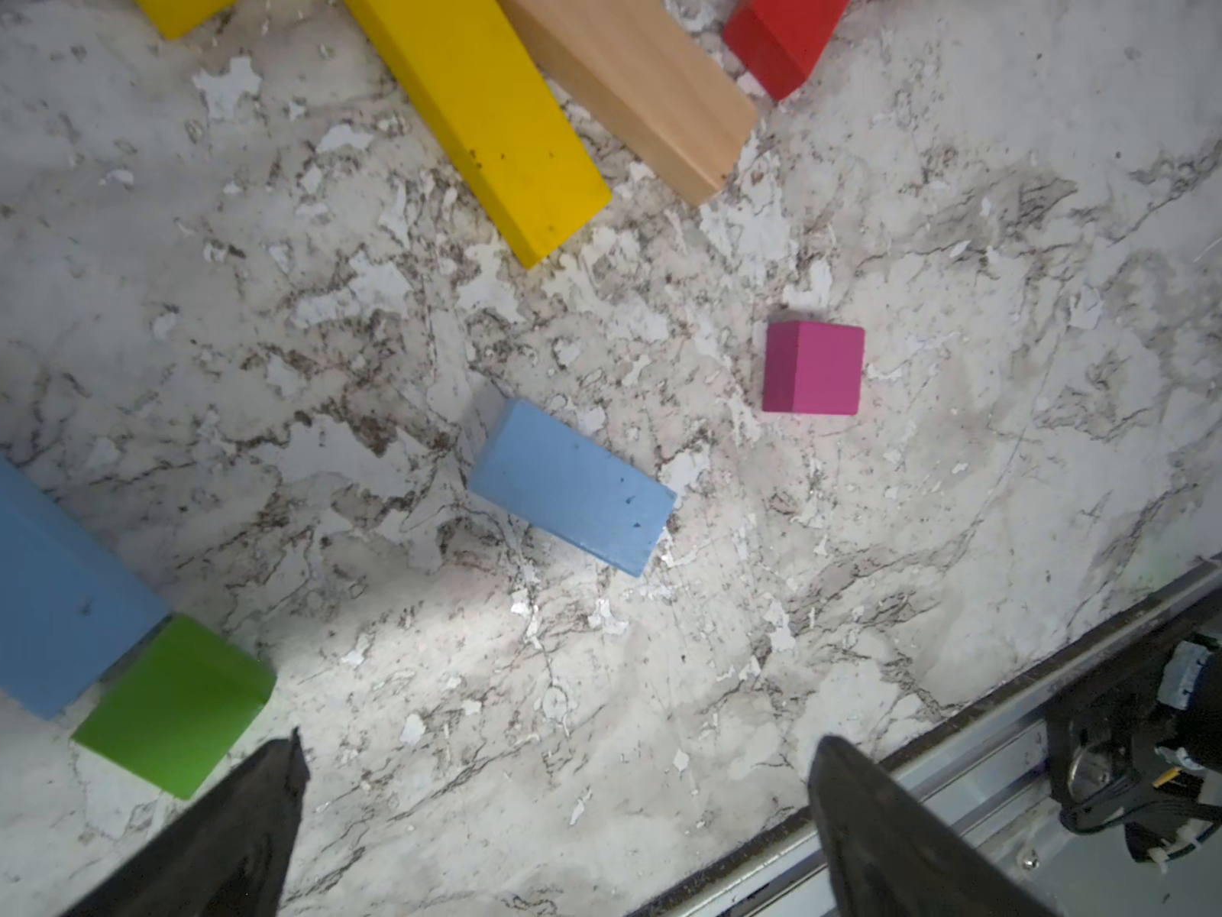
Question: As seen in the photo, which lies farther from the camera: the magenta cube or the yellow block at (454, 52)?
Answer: magenta cube

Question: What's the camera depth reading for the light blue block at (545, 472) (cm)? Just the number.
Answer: 15.3

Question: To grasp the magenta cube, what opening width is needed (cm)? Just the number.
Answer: 3.4

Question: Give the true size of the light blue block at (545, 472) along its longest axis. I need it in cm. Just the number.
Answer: 6.2

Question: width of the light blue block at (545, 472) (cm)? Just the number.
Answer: 2.8

